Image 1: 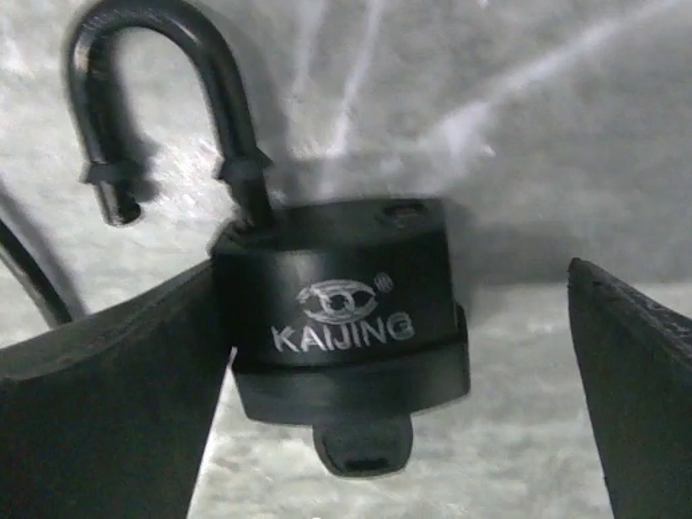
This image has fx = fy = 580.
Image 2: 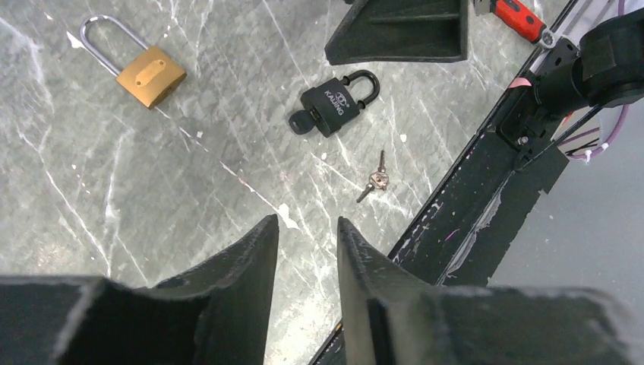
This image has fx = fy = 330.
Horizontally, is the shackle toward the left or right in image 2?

left

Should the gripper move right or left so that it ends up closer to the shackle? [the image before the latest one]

left

